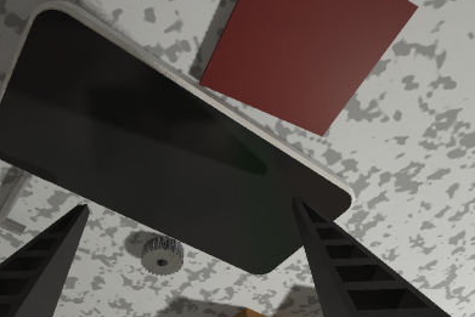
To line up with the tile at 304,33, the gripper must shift right.
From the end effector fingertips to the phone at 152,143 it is 3.0 cm.
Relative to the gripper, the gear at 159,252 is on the left.
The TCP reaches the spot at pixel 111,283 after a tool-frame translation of 5.1 cm to the left, 8.1 cm down and 2.0 cm forward.
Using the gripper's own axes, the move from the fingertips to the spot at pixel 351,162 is 7.4 cm to the right, 0.7 cm up and 1.9 cm forward.
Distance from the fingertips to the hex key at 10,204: 8.9 cm.
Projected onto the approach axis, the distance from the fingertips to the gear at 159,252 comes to 1.2 cm.
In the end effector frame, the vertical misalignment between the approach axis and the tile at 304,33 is 6.6 cm up.
